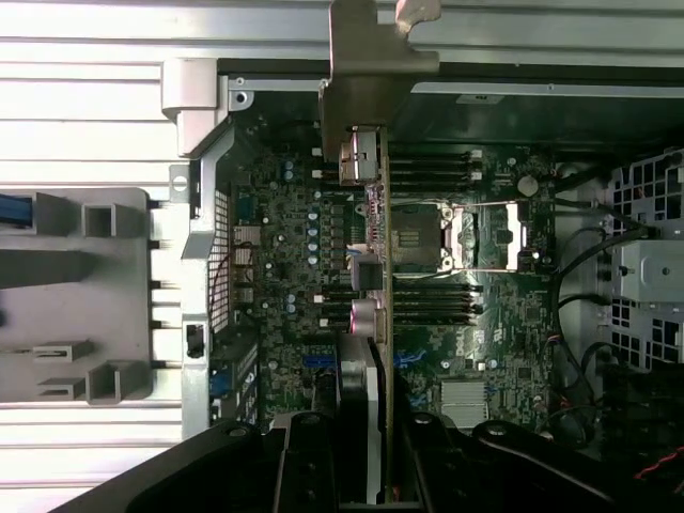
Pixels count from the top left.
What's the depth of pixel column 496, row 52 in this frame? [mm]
417 millimeters.
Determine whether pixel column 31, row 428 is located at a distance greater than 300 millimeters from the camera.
Yes.
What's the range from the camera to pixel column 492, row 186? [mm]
402 millimeters.
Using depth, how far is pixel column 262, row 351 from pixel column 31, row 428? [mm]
247 millimeters.
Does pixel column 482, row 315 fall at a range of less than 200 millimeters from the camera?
No.
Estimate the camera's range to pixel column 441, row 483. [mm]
78 millimeters.
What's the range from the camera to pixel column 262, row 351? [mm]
401 millimeters.
